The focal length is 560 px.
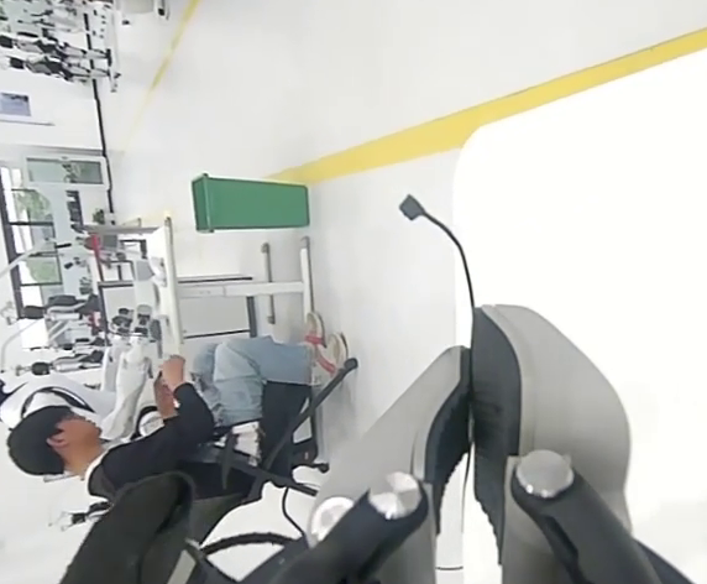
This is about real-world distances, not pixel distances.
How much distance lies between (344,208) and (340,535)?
230.0 cm

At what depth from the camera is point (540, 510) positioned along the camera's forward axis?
7.5 centimetres

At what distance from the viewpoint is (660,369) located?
0.289 meters

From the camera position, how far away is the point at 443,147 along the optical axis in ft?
5.409

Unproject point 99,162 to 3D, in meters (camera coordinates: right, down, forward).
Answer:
(-2.525, -1.289, 6.601)

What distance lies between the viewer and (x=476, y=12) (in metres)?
1.482

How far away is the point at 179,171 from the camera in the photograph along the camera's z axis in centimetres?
506.9

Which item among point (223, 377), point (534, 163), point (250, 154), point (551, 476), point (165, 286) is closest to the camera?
point (551, 476)

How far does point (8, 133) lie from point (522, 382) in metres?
7.102

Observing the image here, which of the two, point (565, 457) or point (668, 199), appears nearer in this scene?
point (565, 457)

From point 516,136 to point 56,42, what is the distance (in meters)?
6.502

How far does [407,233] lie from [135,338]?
1.490m

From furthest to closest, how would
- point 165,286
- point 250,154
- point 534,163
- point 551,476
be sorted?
point 250,154 > point 165,286 > point 534,163 > point 551,476

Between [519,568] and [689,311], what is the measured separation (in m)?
0.250

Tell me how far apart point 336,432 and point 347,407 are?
21.5 cm

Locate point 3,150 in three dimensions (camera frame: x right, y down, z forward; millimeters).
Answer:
(-3198, -1282, 6239)

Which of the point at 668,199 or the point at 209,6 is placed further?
the point at 209,6

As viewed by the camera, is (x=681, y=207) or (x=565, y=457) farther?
(x=681, y=207)

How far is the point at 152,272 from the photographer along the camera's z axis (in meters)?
2.874

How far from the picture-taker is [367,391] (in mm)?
2282

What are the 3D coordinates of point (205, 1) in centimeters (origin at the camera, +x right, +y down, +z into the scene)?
(-88.8, -186.2, 408.1)

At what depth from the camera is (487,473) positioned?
0.106m

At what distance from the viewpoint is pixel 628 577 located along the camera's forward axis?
0.208ft
